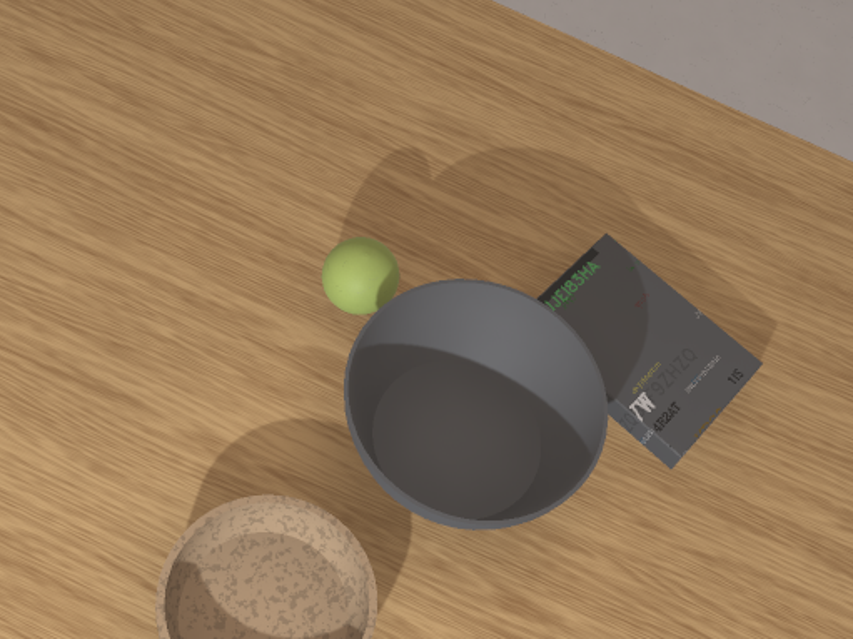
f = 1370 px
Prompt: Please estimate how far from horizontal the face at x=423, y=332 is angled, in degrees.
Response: 65

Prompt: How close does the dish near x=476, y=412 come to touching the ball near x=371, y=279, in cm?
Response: 2

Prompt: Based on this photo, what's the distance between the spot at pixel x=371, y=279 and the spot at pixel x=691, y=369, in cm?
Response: 18

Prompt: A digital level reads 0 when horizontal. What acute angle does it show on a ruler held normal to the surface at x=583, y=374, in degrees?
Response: 15

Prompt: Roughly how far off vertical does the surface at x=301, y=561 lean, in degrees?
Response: 90

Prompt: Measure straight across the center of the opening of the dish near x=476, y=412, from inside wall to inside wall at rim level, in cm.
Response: 12

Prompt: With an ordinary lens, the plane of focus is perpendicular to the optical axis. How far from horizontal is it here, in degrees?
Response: 31

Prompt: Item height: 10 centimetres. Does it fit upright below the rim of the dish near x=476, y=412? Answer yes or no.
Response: no

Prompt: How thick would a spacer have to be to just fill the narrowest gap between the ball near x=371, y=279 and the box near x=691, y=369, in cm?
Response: 6

